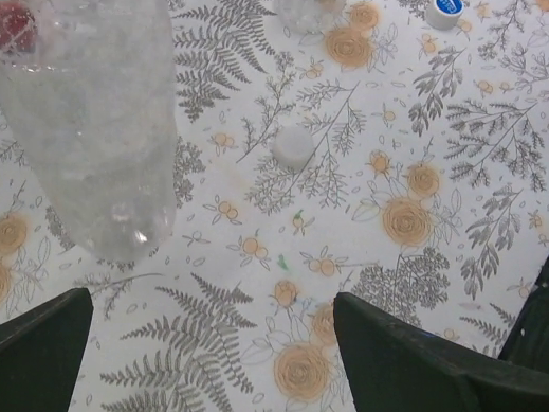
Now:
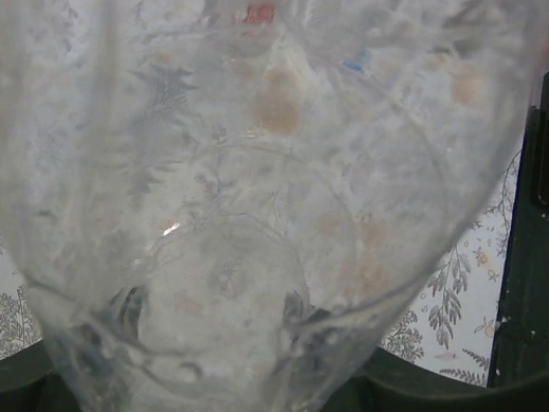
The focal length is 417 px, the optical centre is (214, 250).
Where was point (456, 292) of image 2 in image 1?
[497, 249]
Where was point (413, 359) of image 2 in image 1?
[434, 302]
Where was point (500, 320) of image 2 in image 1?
[540, 284]
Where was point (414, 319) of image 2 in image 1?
[445, 266]
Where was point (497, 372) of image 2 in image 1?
[522, 332]
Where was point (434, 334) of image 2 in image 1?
[463, 283]
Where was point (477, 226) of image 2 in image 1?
[540, 188]
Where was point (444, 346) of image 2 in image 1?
[471, 297]
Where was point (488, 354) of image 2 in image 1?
[516, 313]
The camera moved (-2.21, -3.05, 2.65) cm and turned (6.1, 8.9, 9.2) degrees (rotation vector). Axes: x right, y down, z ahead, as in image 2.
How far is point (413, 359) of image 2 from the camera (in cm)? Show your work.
Same point in image 1: (434, 302)
Lens distortion: small
With the camera's turn undone = (434, 302) rotated by (-6.1, -8.9, -9.2) degrees = (368, 313)
Parallax in y = 313 − 359 = -46 px
Pixels from centre = 313 − 250 = 63 px
Depth = (focal length × move down − pixels from centre × move ahead) ÷ parallax = (417 × (-3.05) − 63 × 2.65) ÷ (-46) = (-1271.85 − 166.95) ÷ (-46) = -1438.8 ÷ (-46) = 31.3 cm
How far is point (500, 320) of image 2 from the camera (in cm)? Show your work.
Same point in image 1: (540, 284)
Lens distortion: small
With the camera's turn undone = (540, 284) rotated by (-6.1, -8.9, -9.2) degrees = (453, 280)
Parallax in x = 453 − 500 = -47 px
Pixels from centre = 453 − 214 = 239 px
Depth = (focal length × move right − pixels from centre × move ahead) ÷ parallax = (417 × (-2.21) − 239 × 2.65) ÷ (-47) = (-921.57 − 633.35) ÷ (-47) = -1554.92 ÷ (-47) = 33.1 cm
